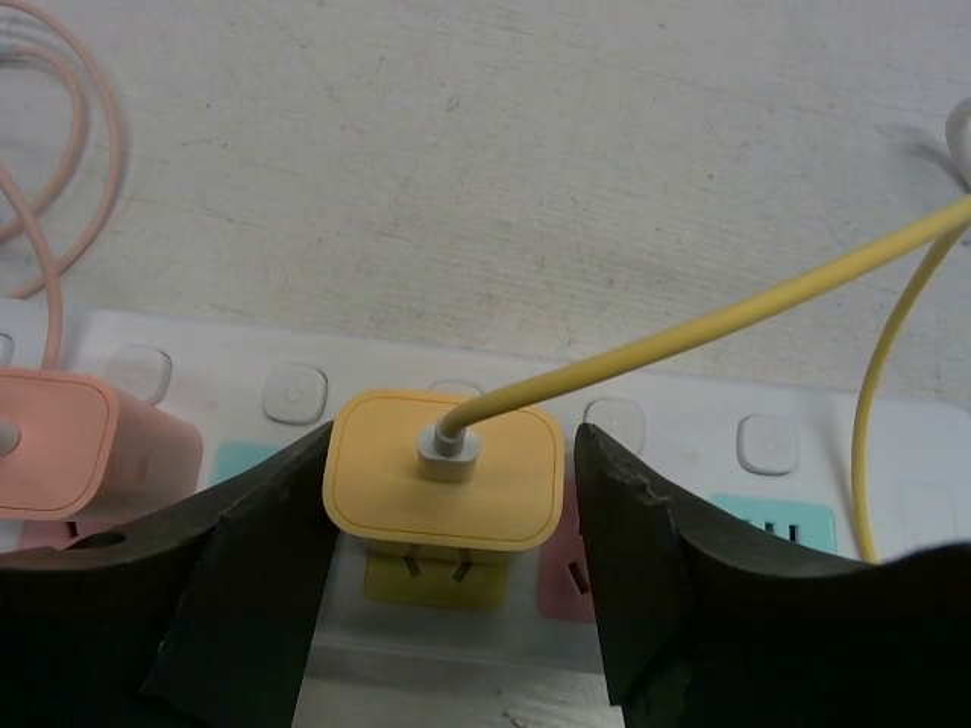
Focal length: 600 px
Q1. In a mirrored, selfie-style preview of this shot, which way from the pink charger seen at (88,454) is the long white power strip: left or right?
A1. left

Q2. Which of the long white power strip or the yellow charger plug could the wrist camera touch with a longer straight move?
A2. the long white power strip

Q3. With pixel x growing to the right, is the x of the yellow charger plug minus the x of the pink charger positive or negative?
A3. positive

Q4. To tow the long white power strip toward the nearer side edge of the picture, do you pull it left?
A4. no

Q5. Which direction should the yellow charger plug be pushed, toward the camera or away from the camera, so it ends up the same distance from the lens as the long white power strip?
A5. away from the camera

